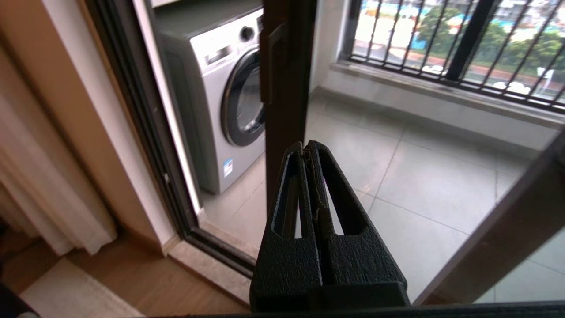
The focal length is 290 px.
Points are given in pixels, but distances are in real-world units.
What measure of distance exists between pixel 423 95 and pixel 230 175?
56.16 inches

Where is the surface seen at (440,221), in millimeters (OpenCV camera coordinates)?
(847, 326, 1494)

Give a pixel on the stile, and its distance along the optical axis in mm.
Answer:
[286,97], 557 mm

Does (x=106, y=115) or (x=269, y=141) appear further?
(x=106, y=115)

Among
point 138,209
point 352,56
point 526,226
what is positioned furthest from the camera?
point 352,56

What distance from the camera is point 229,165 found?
148.5 cm

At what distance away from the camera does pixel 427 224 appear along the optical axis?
147.9cm

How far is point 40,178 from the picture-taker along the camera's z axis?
101.4 cm

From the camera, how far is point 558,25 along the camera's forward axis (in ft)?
5.252

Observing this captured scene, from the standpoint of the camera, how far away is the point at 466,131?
196.5 centimetres

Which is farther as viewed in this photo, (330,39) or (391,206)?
(330,39)

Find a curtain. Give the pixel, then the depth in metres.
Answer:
(43, 185), 1.033 metres

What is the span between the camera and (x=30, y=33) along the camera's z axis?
2.373ft

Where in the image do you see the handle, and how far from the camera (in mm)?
(269,66), 506 mm

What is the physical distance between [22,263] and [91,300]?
1.306ft

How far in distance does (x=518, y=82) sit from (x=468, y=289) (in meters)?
1.813

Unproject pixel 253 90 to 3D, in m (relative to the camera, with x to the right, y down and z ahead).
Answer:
(-0.131, -0.339, 1.422)

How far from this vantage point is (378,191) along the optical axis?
1.630 metres

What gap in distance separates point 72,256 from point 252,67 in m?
1.166

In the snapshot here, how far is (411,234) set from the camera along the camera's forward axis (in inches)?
56.24
